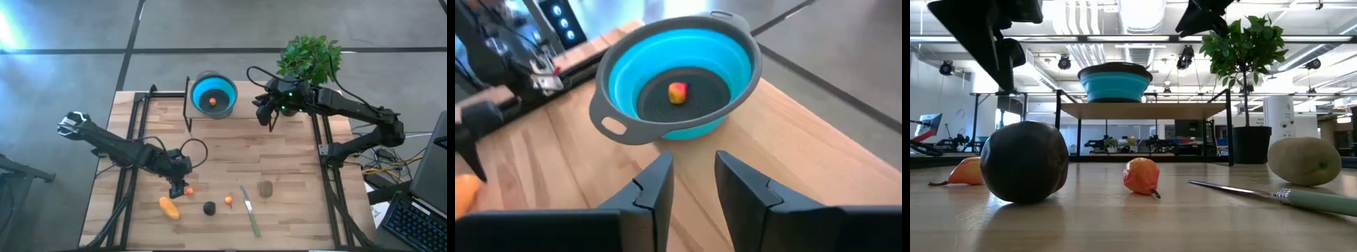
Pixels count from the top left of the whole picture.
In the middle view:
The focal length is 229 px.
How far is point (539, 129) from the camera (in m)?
0.55
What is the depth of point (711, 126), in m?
0.28
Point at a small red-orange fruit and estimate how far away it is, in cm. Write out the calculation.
Position in the image: (678, 91)
Edges: (678, 82), (678, 105)
Apparent size = 105 - 82 = 23 px
True size ≈ 3.1 cm
Distance = focal length * true size / apparent size = 229 * 3.1 / 23 = 30.9 cm
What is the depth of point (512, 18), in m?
2.43
